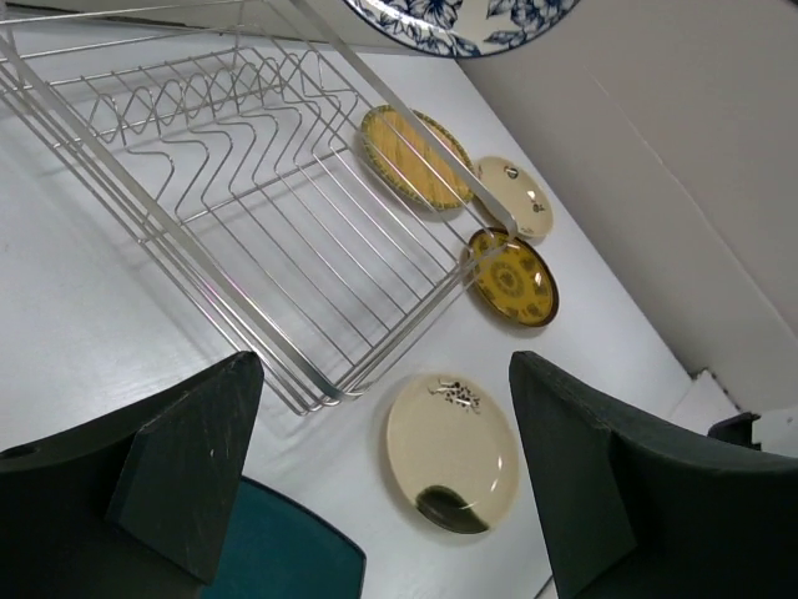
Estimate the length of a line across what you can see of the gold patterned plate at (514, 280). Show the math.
Real size ≈ 15.1 cm
Edge pixels: (472, 237), (553, 318)
Size in the image = √((553 - 472)² + (318 - 237)²) = 115 px
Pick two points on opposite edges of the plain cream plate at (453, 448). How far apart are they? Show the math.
Real size ≈ 14.9 cm
Edge pixels: (452, 376), (452, 530)
Size in the image = 530 - 376 = 154 px
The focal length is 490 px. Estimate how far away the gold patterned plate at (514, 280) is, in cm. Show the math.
Depth = focal length · real size / size in the image = 490 · 15.1 / 115 = 64.3 cm
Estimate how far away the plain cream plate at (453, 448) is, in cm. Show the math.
Depth = focal length · real size / size in the image = 490 · 14.9 / 154 = 47.4 cm
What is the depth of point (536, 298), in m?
0.66
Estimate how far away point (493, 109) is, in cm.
92.2
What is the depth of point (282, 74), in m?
0.63
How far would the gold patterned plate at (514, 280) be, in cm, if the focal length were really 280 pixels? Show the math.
Depth = focal length · real size / size in the image = 280 · 15.1 / 115 = 36.8 cm
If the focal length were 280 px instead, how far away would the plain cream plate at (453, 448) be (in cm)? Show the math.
Depth = focal length · real size / size in the image = 280 · 14.9 / 154 = 27.1 cm
